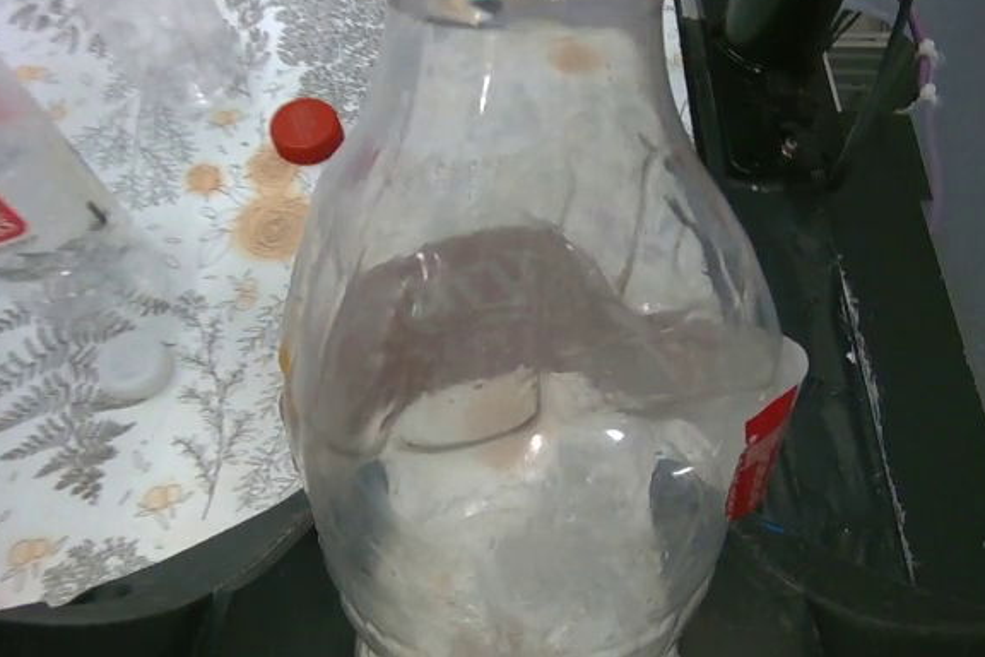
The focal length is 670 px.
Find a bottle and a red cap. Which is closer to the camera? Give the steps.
Bottle: pixel (527, 625), depth: about 8.3 cm
Red cap: pixel (306, 129), depth: about 37.5 cm
Compare the depths: 8.3 < 37.5
Answer: bottle
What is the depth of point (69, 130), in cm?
38.8
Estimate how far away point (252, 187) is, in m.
0.373
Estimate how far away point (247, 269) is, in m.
0.352
